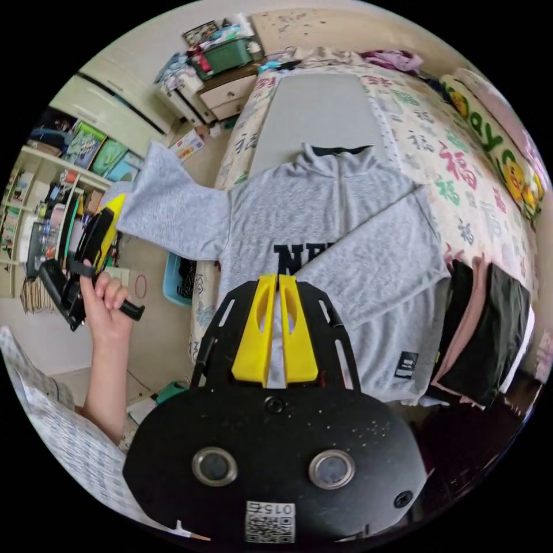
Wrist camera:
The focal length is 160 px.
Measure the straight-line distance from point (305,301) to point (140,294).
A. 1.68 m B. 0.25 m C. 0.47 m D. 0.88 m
A. 1.68 m
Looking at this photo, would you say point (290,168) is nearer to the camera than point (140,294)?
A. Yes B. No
A. Yes
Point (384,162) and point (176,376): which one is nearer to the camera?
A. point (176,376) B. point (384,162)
B. point (384,162)
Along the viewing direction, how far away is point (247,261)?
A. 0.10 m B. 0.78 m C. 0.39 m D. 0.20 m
C. 0.39 m
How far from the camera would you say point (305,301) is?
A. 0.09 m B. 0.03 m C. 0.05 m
A. 0.09 m
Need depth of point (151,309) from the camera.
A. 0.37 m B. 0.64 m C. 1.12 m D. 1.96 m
C. 1.12 m
